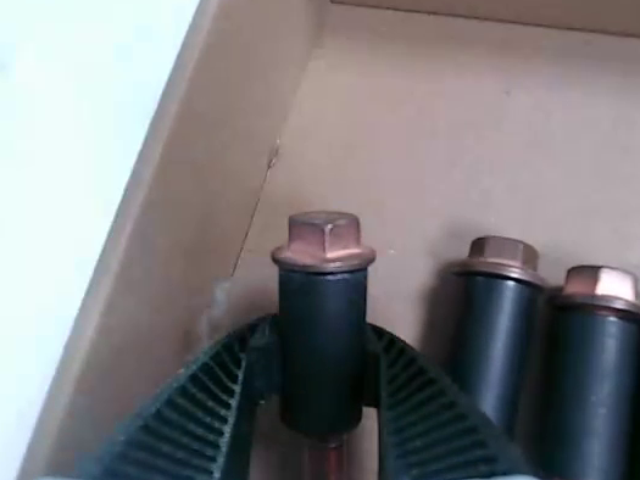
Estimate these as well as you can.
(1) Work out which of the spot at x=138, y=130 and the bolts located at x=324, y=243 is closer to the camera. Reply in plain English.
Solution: Measured from the camera, the closer of the spot at x=138, y=130 and the bolts located at x=324, y=243 is the bolts located at x=324, y=243.
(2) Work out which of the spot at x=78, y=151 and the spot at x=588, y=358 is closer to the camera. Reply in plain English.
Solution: Measured from the camera, the closer of the spot at x=78, y=151 and the spot at x=588, y=358 is the spot at x=588, y=358.
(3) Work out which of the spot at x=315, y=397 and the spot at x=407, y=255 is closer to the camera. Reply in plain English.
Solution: Measured from the camera, the closer of the spot at x=315, y=397 and the spot at x=407, y=255 is the spot at x=315, y=397.
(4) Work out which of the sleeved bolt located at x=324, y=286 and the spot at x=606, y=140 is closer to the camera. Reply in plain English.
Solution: Measured from the camera, the closer of the sleeved bolt located at x=324, y=286 and the spot at x=606, y=140 is the sleeved bolt located at x=324, y=286.
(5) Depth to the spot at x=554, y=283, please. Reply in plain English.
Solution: The spot at x=554, y=283 appears at a camera distance of 14.4 centimetres.
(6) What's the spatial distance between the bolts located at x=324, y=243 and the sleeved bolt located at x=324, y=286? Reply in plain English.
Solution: The straight-line distance between the bolts located at x=324, y=243 and the sleeved bolt located at x=324, y=286 is 1.0 centimetres.
